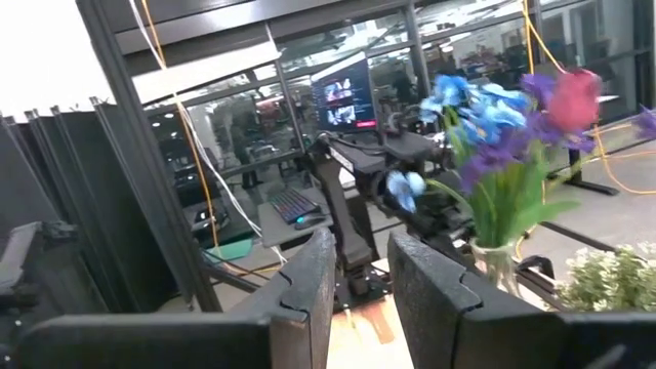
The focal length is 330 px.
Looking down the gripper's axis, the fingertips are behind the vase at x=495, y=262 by 23.7 centimeters.
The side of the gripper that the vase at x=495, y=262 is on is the right.
